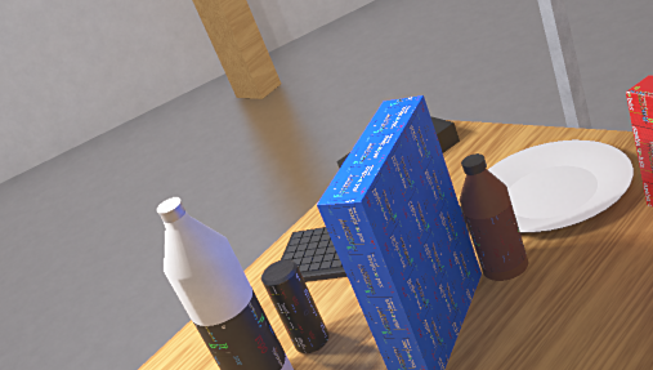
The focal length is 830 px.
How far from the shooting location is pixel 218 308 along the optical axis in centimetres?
100.5

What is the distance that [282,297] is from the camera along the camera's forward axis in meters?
1.099

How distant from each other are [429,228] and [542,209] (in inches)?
11.42

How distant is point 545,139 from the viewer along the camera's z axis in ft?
4.626

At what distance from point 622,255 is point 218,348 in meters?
0.538

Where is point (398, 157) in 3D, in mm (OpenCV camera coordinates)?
(82, -30, 963)

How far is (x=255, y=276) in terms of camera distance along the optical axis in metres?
1.367

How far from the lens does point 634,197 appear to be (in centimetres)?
120.0

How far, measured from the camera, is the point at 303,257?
1.339m

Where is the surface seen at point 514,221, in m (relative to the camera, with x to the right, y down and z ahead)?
(0.247, 0.048, 1.115)

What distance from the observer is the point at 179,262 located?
0.981 meters

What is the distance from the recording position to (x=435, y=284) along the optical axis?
3.384 feet

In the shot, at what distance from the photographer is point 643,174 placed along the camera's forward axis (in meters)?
1.148

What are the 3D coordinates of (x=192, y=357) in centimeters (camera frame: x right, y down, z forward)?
(-20.4, 26.3, 123.9)
